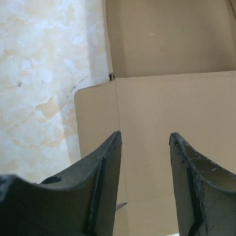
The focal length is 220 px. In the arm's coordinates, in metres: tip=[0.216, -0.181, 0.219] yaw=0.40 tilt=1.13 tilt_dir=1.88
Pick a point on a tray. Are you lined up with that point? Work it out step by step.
Tray: at (172, 30)
Spot straight below the gripper: (128, 153)
Offset right in the picture ≈ 0.077 m
Offset up in the picture ≈ 0.220 m
Picture right, in the arm's axes = (cos(yaw), sin(yaw)) = (cos(0.40), sin(0.40)) = (0.921, 0.389)
Picture up, in the arm's axes = (-sin(yaw), cos(yaw)) = (-0.389, 0.921)
Move = offset right × picture right + offset up × picture up = 0.077 × (0.921, 0.389) + 0.220 × (-0.389, 0.921) = (-0.015, 0.233) m
New position = tip + move = (0.216, -0.181) + (-0.015, 0.233) = (0.201, 0.052) m
Distance to move = √((-0.015)² + 0.233²) = 0.233 m
Lined up (within 0.02 m)? 0.233 ≥ 0.02, so no
